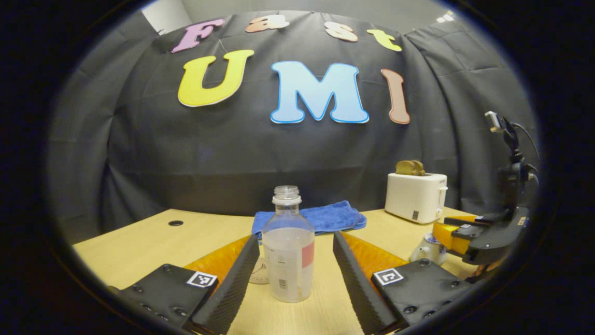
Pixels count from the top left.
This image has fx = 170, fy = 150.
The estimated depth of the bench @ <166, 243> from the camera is 12.3 in.
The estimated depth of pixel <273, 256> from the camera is 6.5 in.
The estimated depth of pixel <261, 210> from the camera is 23.7 in.
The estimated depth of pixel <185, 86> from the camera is 20.9 in.
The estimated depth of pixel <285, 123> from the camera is 22.6 in.
